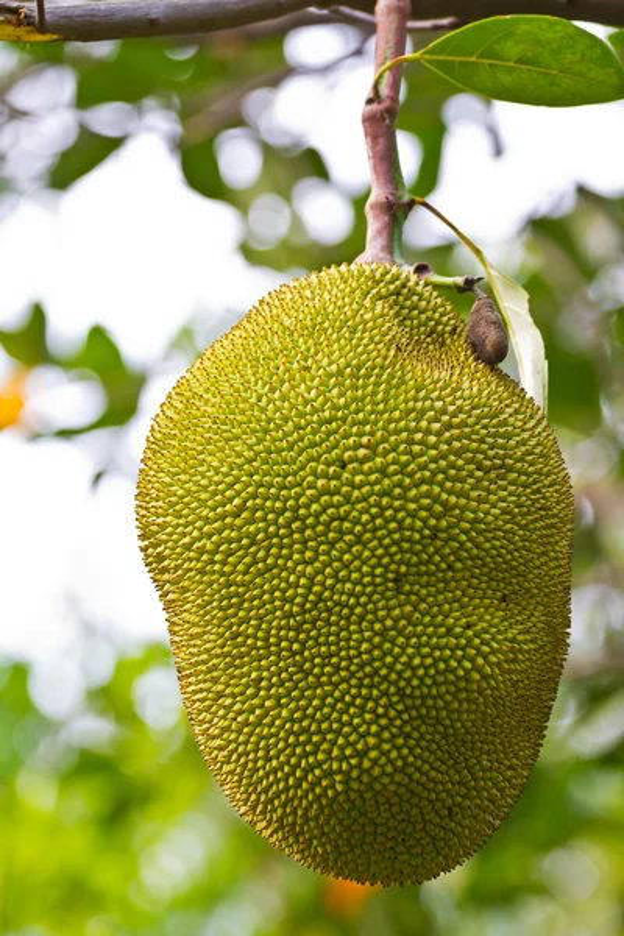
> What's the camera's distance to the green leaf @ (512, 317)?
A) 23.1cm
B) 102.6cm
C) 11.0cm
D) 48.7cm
B) 102.6cm
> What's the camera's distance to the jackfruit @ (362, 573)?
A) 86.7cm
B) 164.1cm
A) 86.7cm
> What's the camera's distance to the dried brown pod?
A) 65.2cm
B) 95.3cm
B) 95.3cm
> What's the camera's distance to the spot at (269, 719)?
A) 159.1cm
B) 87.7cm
B) 87.7cm
